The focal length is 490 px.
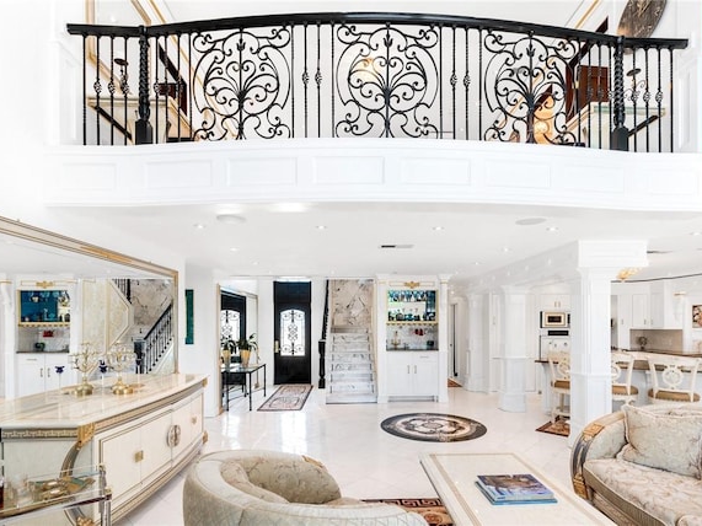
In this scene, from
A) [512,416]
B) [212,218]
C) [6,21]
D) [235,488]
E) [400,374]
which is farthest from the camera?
[400,374]

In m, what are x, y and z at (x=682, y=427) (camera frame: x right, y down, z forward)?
(2.51, 1.24, 3.68)

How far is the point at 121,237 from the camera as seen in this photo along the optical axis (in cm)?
461

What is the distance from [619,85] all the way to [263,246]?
3721mm

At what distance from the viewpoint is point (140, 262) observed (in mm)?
5066

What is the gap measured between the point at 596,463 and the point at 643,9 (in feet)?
13.1

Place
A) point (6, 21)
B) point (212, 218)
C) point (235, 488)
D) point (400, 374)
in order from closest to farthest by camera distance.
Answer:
point (235, 488) < point (6, 21) < point (212, 218) < point (400, 374)

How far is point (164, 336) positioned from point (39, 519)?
2908mm

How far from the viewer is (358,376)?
10.4m

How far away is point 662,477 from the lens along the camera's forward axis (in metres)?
3.49

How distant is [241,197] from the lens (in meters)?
3.19

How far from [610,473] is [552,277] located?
3.15 meters

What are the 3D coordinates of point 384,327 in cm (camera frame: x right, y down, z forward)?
(66, 127, 966)

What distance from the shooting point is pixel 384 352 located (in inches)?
376

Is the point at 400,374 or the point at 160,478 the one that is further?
the point at 400,374

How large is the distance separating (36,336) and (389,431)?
16.1 ft

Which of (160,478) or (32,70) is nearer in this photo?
(32,70)

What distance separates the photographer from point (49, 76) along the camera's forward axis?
11.2ft

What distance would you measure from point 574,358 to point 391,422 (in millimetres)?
3045

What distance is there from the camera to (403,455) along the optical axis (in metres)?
5.83

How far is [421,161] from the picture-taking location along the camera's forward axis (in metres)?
3.14

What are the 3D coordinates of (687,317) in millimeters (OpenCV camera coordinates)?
(6912, 1122, 9990)

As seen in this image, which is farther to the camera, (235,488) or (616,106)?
(616,106)
